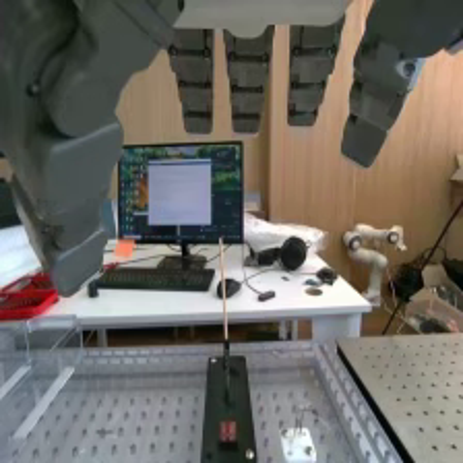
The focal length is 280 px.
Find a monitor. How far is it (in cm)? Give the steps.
Pixel: (191, 193)
Edge pixels: (118, 194), (242, 194)
Size in the image = 242 - 118 = 124 px
Actual size ≈ 54.5 cm
Distance = focal length * actual size / size in the image = 280 * 54.5 / 124 = 123.1 cm
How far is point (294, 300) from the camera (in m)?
0.93
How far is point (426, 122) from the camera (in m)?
2.90
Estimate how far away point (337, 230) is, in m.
2.90
